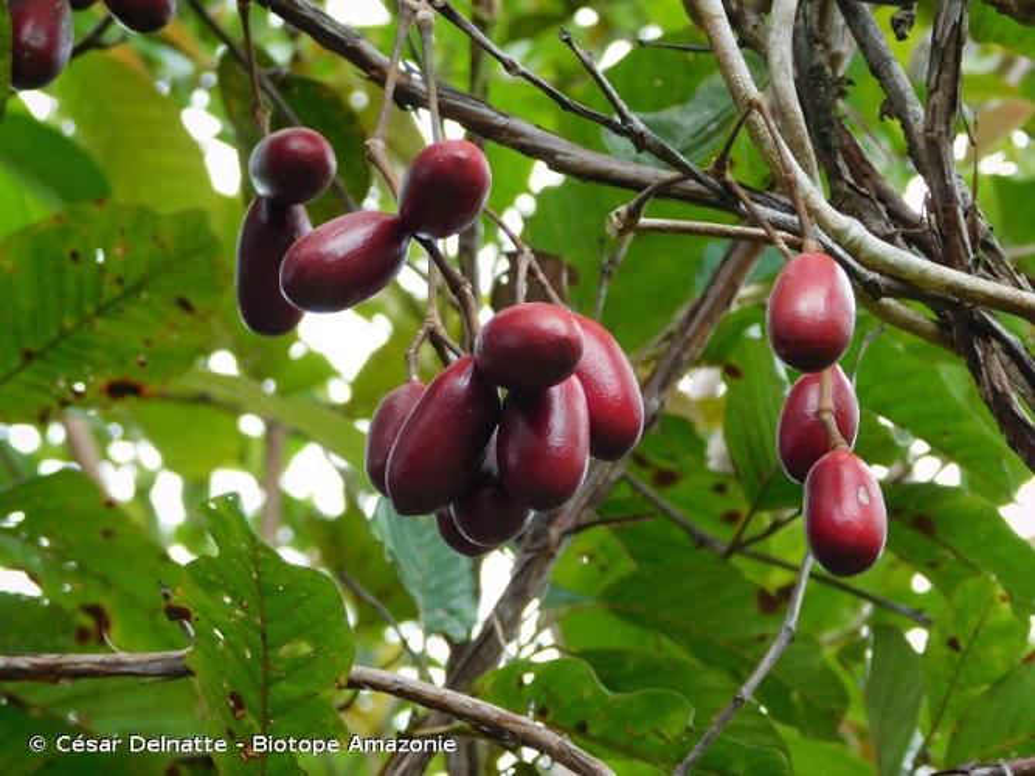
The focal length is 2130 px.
> Find the true width of the dark red fruit @ [443, 439]. A rough figure will do. Use a full sentence.
The physical width of the dark red fruit @ [443, 439] comes out to 17 mm.
> Can you tell me which is farther away, the leaf with holes @ [595, 710] or the dark red fruit @ [443, 439]? Use a full sentence.
As for the leaf with holes @ [595, 710] and the dark red fruit @ [443, 439], the farther away is the leaf with holes.
> Can you estimate how far the dark red fruit @ [443, 439] is from the leaf with holes @ [595, 710]? A rough figure will do. Use a full sentence.
The estimated distance from the dark red fruit @ [443, 439] to the leaf with holes @ [595, 710] is 143 mm.
> wondering how long the dark red fruit @ [443, 439] is
A rough figure will do. Use a full sentence.
In real life, the dark red fruit @ [443, 439] is about 33 mm long.
